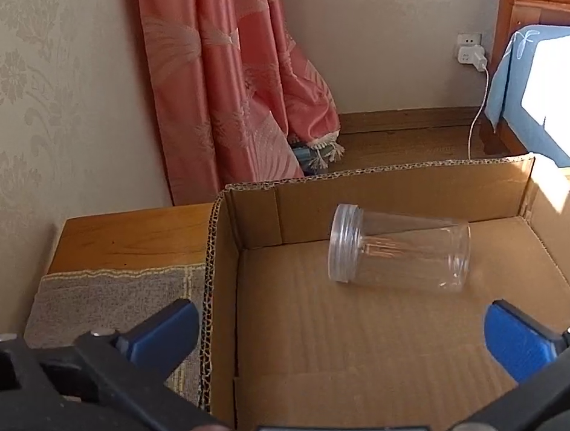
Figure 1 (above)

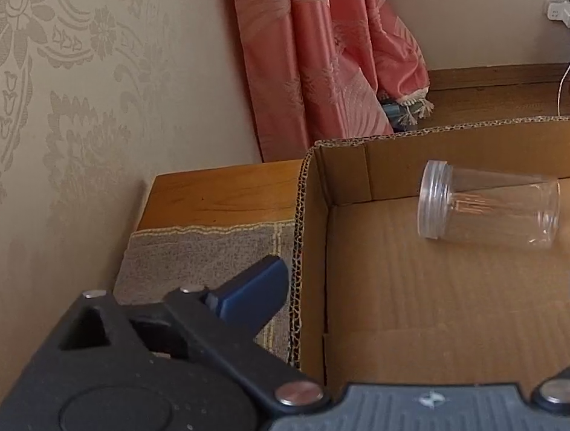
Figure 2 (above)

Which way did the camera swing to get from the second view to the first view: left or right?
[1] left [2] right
2
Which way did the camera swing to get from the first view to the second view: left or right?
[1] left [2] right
1
